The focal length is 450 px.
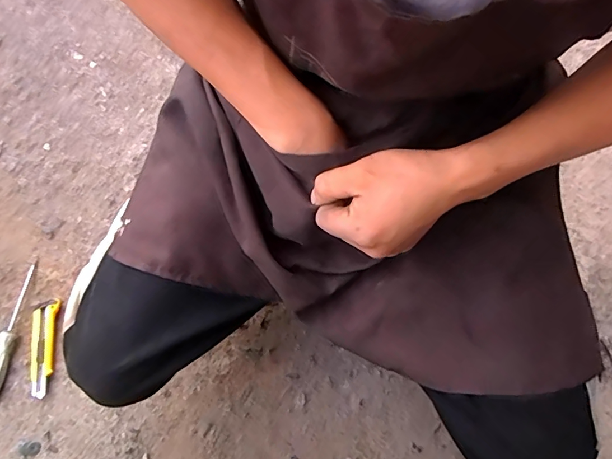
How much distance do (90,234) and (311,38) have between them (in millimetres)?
615

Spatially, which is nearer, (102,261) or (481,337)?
(481,337)

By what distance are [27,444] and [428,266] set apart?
66.0cm

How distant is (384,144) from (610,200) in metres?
0.614

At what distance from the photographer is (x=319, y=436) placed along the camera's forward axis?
688mm

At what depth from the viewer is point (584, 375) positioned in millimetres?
418

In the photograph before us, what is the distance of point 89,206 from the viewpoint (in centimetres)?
78.0

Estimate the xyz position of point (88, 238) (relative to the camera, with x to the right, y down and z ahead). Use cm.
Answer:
(-37.2, 1.5, 76.5)

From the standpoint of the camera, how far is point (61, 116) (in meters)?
0.826

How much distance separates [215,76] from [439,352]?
317mm

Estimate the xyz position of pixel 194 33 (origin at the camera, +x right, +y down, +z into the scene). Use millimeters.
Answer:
(-81, -143, 326)

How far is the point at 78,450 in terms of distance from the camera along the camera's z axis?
676 mm

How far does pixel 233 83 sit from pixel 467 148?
7.14 inches

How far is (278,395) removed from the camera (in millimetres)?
706

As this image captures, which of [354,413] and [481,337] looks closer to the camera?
[481,337]

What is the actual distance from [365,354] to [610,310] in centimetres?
50.5

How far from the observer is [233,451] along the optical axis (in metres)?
0.687

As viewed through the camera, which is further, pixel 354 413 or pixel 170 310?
pixel 354 413

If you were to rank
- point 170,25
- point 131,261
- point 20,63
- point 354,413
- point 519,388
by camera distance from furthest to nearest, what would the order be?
point 20,63 → point 354,413 → point 131,261 → point 519,388 → point 170,25

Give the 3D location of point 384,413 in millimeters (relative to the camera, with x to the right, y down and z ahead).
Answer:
(122, 286, 695)

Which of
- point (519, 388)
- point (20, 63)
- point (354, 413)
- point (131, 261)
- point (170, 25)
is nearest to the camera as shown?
point (170, 25)

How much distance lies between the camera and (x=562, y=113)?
30.4cm

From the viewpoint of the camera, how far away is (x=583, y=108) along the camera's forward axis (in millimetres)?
300
